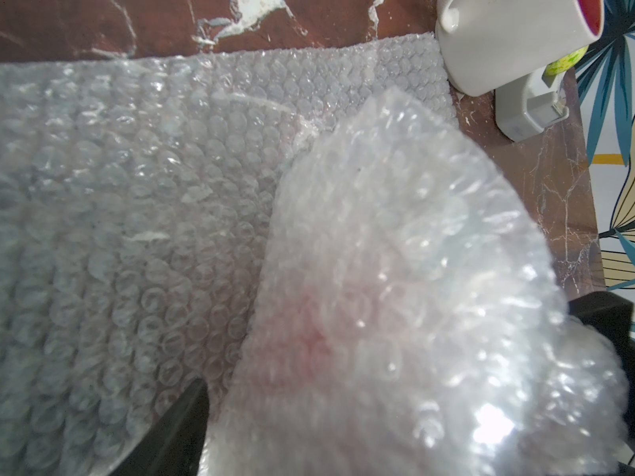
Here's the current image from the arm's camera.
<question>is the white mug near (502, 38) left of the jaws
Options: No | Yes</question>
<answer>No</answer>
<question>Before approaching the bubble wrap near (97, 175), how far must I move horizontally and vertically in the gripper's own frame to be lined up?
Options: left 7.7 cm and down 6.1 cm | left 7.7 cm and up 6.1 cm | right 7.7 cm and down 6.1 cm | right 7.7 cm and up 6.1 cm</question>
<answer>left 7.7 cm and up 6.1 cm</answer>
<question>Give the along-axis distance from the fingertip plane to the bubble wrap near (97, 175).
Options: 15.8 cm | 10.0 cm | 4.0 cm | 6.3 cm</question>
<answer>4.0 cm</answer>
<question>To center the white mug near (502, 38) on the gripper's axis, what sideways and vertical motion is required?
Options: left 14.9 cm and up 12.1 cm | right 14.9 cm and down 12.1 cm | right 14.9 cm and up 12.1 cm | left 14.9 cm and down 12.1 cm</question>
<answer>right 14.9 cm and up 12.1 cm</answer>
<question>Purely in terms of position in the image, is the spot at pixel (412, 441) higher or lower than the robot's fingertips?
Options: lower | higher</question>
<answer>lower</answer>
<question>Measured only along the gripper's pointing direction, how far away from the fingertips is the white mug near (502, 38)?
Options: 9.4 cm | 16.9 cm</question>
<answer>16.9 cm</answer>
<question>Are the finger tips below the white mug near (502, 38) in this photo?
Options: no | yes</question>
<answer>yes</answer>
